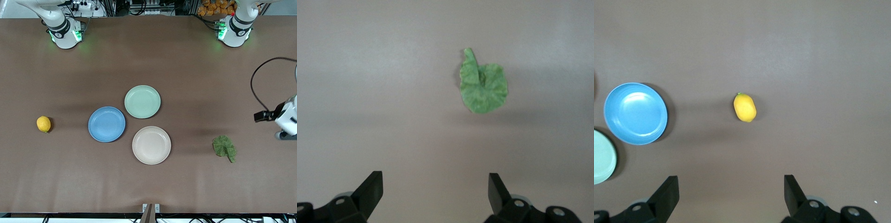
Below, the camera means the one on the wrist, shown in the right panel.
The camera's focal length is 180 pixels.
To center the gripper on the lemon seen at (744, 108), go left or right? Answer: Pretty sure it's right.
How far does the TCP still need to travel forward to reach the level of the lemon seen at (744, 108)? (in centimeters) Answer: Close to 36.0 cm.
